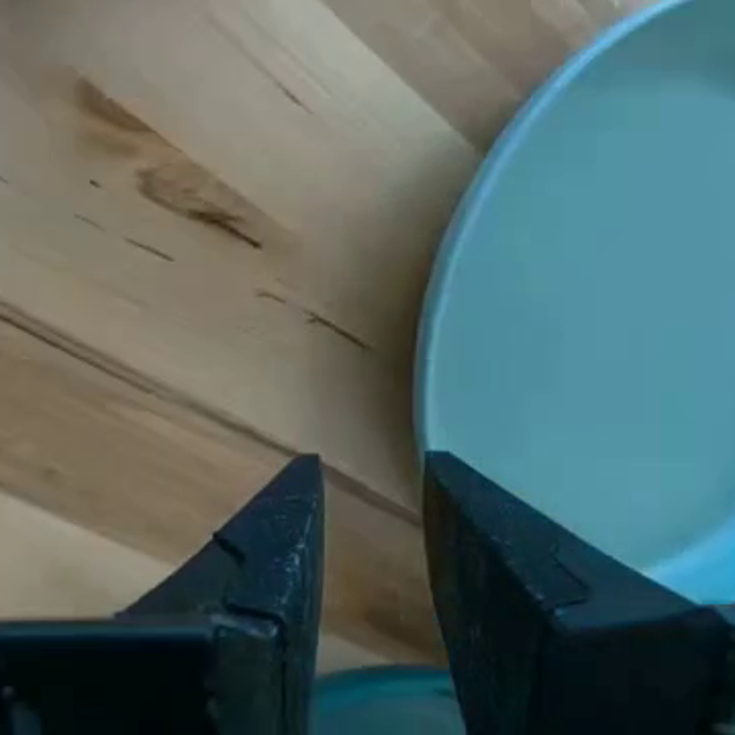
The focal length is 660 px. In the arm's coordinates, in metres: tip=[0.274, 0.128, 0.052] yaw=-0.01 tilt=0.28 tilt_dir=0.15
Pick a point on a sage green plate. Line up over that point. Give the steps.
Sage green plate: pixel (691, 286)
Spot straight below the gripper: (287, 366)
Error right in the image ≈ 0.127 m
Error up in the image ≈ 0.014 m
Image right, in the arm's axes = (cos(yaw), sin(yaw)) = (cos(-0.01), sin(-0.01)) = (1.000, -0.010)
Image up, in the arm's axes = (-sin(yaw), cos(yaw)) = (0.010, 1.000)
Move = error right × image right + error up × image up = 0.127 × (1.000, -0.010) + 0.014 × (0.010, 1.000) = (0.127, 0.013) m
Goal = tip + move = (0.274, 0.128) + (0.127, 0.013) = (0.401, 0.141) m
Distance to move = √(0.127² + 0.013²) = 0.128 m
Lined up already (within 0.02 m)? 0.128 ≥ 0.02, so no
